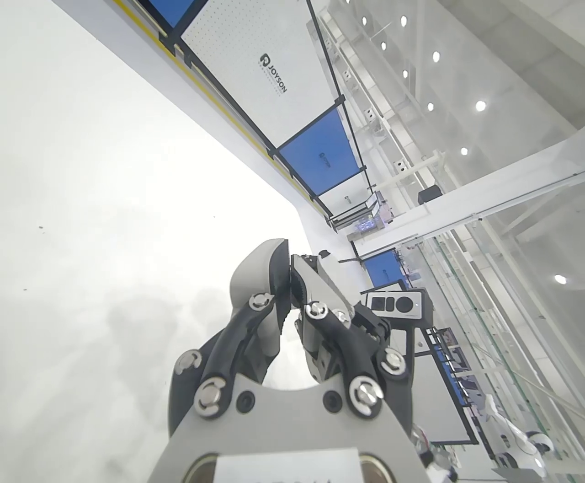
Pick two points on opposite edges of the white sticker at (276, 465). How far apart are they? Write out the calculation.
True size ~ 3.4 cm
Edge pixels: (216, 465), (360, 465)
Size in the image = 360 - 216 = 144 px
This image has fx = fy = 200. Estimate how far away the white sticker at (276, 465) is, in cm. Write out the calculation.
Distance from the camera = focal length * true size / size in the image = 200 * 3.4 / 144 = 4.7 cm
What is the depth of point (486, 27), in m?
2.715
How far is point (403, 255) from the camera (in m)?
4.491
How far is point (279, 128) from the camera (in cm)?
237.0
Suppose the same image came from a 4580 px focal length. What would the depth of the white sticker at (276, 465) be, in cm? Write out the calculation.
Distance from the camera = focal length * true size / size in the image = 4580 * 3.4 / 144 = 108.1 cm
